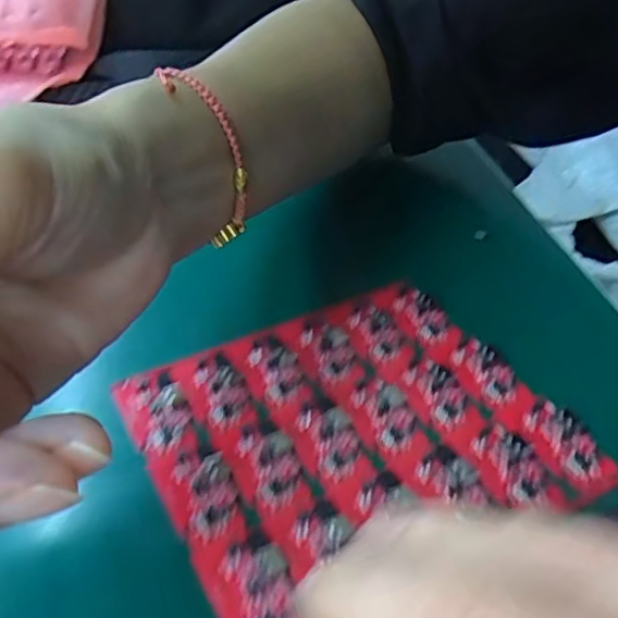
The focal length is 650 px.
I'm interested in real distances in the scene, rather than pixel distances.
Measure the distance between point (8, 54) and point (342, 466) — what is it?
1.367 ft

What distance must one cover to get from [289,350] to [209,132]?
0.288ft

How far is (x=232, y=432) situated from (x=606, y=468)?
0.389 feet

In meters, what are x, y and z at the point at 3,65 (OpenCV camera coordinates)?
(-0.228, -0.181, 0.469)

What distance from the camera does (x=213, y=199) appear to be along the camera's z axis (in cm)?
20.7

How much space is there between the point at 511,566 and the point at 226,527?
0.106 meters

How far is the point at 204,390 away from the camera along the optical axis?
229mm

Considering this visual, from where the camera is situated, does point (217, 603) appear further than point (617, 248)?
No

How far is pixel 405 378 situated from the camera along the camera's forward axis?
0.238 m

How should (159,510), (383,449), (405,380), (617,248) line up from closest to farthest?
1. (159,510)
2. (383,449)
3. (405,380)
4. (617,248)

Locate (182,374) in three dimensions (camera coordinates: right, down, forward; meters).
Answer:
(-0.047, 0.024, 0.234)

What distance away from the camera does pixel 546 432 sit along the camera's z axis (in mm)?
220

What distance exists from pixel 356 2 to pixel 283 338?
6.42 inches

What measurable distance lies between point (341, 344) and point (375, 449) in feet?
0.166

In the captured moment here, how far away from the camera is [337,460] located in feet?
0.681

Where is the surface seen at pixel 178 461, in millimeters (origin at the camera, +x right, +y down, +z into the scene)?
(-42, 49, 203)

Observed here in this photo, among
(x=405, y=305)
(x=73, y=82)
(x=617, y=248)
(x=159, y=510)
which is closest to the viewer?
(x=159, y=510)

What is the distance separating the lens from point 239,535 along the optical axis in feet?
0.604

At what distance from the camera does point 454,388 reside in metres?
0.235

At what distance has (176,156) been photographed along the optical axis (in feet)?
0.601

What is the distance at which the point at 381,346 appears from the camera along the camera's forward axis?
0.251 metres

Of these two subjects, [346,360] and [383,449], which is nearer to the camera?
[383,449]

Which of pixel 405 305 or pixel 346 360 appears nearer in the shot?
pixel 346 360
